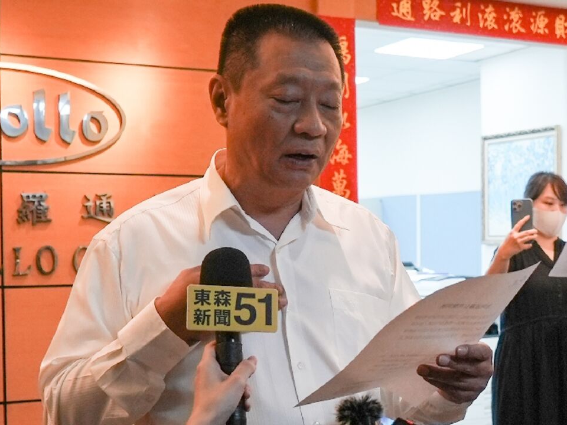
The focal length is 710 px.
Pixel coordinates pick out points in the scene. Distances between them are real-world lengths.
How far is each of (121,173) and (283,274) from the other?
2226mm

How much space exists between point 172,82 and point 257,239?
2.33m

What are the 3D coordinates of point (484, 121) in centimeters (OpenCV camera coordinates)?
(172, -78, 613)

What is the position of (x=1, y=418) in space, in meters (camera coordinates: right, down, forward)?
(-1.21, 0.89, 3.07)

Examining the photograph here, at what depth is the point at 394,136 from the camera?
28.0 feet

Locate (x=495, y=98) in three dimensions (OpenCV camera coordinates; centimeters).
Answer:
(179, -97, 607)

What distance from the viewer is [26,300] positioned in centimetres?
311

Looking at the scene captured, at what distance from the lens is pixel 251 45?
1.16 metres

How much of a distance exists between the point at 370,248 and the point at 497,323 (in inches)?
143

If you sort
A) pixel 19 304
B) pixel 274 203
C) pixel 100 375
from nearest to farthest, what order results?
pixel 100 375 < pixel 274 203 < pixel 19 304

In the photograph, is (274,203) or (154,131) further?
(154,131)

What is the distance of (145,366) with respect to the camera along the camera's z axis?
40.5 inches

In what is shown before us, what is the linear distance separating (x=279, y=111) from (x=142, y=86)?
93.5 inches

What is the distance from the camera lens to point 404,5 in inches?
155

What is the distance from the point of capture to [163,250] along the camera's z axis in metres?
1.18

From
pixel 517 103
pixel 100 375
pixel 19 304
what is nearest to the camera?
pixel 100 375

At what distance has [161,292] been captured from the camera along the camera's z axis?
1153 millimetres

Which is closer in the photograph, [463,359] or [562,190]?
[463,359]

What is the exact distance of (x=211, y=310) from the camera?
86 centimetres

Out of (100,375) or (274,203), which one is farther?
(274,203)

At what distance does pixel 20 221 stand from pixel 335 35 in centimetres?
227

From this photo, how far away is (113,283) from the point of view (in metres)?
1.14

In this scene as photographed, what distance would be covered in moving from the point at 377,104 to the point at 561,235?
4.11 metres
